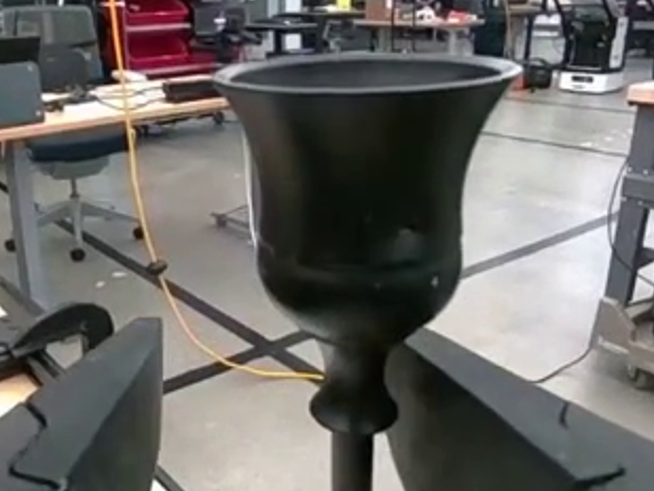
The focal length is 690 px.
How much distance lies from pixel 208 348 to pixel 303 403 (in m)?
0.429

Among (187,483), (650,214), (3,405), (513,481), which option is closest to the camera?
(513,481)

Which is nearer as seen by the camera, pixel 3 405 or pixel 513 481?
pixel 513 481

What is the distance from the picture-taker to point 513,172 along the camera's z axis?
14.788ft

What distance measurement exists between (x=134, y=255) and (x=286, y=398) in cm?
130.5

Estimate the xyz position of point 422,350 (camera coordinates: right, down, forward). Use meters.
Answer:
(0.012, 0.014, 0.095)

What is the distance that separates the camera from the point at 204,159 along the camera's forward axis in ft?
15.414

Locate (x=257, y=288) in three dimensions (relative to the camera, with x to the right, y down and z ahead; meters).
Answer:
(-0.288, 0.173, 2.761)

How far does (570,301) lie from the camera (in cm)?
279.1

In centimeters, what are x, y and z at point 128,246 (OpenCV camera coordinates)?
(-93.6, 0.6, 312.6)

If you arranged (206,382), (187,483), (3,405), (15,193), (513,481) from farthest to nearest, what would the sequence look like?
(15,193), (206,382), (187,483), (3,405), (513,481)

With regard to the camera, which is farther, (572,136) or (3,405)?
(572,136)

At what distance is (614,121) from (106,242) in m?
4.273

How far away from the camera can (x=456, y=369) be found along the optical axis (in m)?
0.088

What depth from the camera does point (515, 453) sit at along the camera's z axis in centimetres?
7.2

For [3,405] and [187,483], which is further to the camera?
[187,483]

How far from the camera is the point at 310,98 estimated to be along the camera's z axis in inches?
3.34

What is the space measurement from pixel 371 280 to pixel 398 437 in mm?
24

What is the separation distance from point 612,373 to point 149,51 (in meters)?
3.243

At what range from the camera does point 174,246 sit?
125.22 inches

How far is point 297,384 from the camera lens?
6.920 ft

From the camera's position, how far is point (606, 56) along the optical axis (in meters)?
6.129

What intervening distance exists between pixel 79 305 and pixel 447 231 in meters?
0.549
